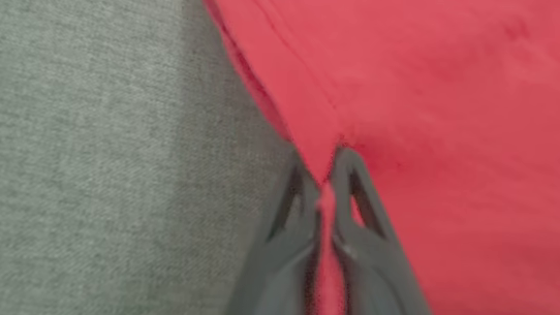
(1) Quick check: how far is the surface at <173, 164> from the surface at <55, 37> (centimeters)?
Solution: 5.0
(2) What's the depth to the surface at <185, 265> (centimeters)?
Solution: 13.0
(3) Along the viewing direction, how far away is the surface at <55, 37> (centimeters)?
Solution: 14.4
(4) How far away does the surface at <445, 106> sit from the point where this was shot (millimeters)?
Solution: 216
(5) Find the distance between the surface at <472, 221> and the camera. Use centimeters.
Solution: 18.6
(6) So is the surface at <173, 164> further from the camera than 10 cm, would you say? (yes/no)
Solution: yes
